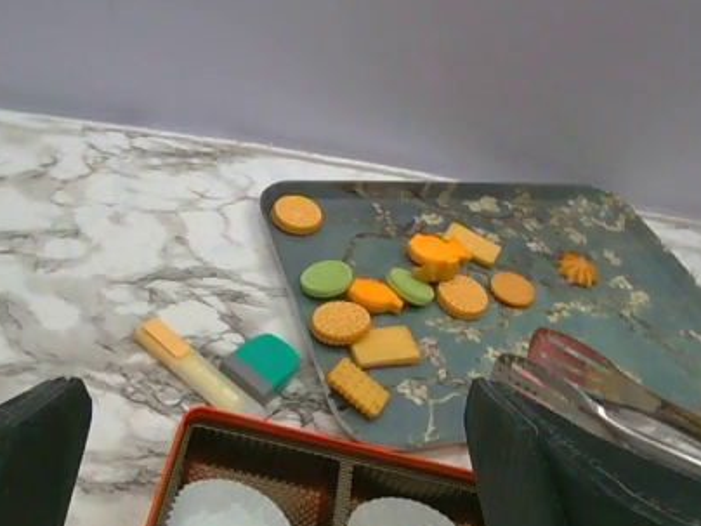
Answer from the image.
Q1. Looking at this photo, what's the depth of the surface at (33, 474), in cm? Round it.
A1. 11 centimetres

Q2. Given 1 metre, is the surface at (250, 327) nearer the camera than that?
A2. yes

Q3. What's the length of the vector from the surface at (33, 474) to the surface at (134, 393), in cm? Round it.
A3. 38 centimetres

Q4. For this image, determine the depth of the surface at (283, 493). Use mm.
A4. 434 millimetres

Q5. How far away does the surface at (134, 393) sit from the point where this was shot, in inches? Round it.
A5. 19 inches

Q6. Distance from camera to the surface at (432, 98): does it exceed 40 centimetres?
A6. yes

